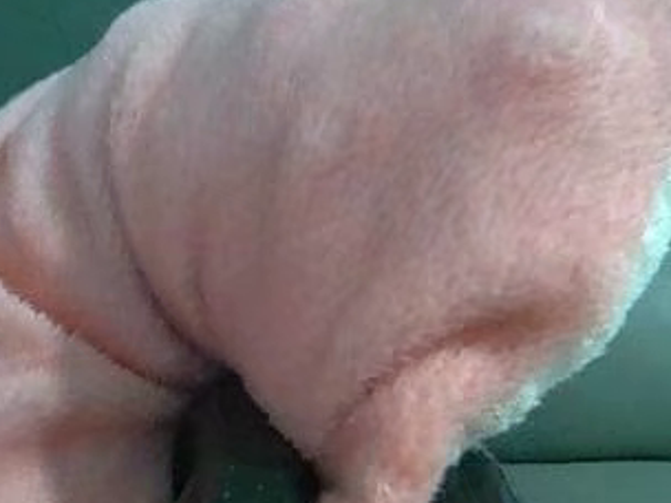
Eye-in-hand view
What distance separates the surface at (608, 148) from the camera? ~0.072 metres.
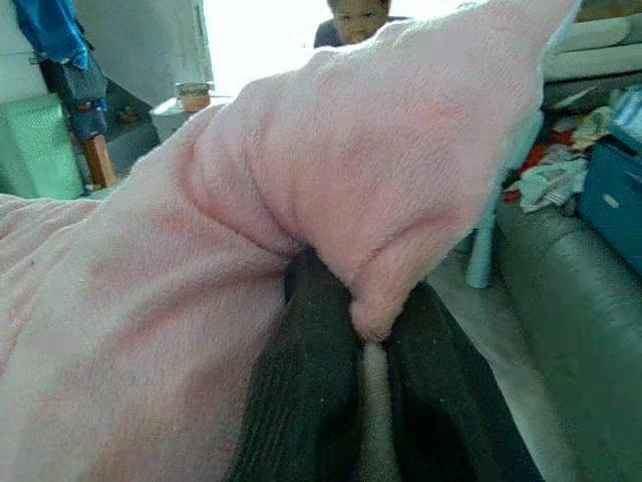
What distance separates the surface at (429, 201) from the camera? ~0.067 metres.
